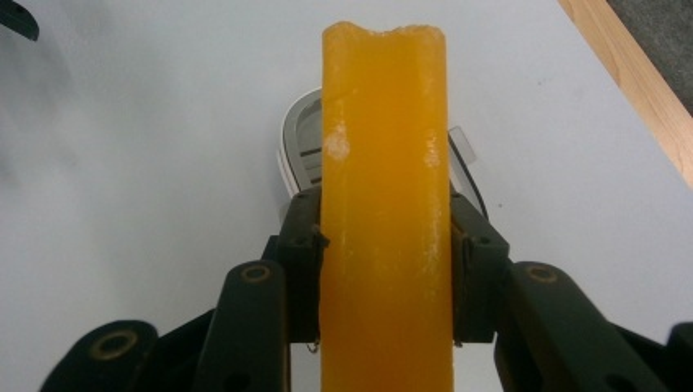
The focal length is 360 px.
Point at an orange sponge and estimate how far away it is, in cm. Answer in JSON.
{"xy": [384, 203], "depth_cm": 8.2}
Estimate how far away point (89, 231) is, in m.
0.22
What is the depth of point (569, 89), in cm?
26.0
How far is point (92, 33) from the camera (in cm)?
24.9
